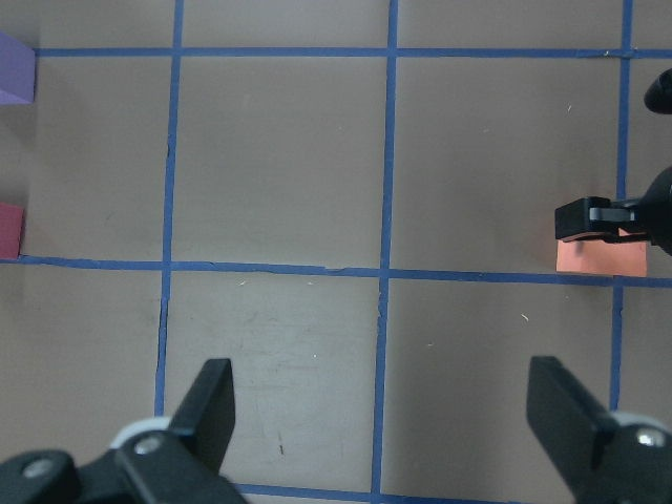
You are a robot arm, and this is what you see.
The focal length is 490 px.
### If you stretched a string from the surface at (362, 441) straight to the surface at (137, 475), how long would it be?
46.6 cm.

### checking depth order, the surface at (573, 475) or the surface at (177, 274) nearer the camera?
The surface at (573, 475).

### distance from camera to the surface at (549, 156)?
51.5 cm.

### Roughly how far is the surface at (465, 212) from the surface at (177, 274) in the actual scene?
32.0 cm.

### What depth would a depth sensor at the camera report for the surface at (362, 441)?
52.2 cm.

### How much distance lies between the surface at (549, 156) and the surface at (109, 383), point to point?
53.7 cm.

